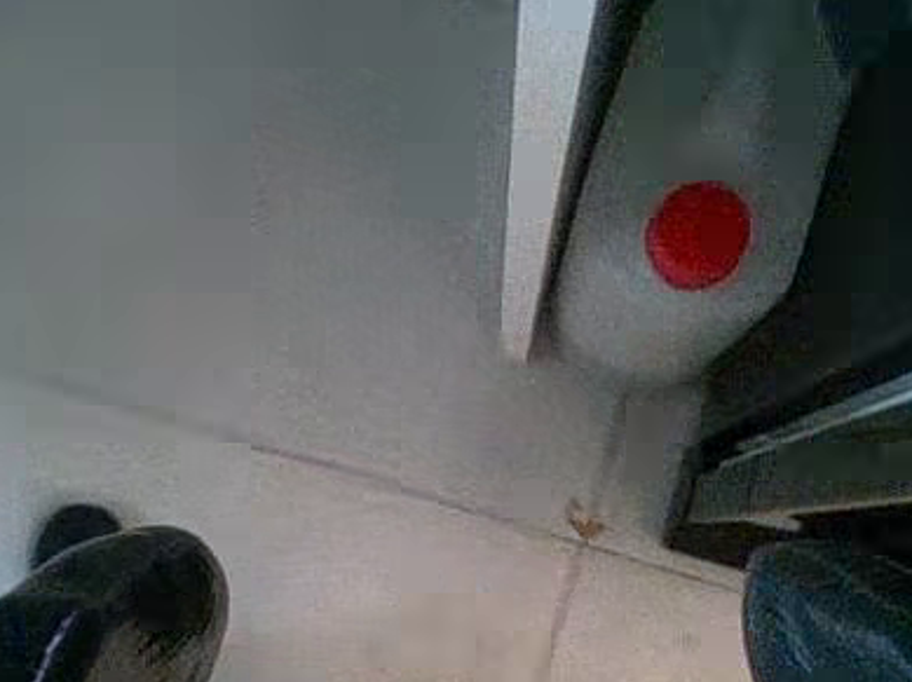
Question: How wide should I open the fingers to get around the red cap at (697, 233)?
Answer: Best guess: 0.048 m.

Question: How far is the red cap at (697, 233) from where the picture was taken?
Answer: Close to 0.474 m.

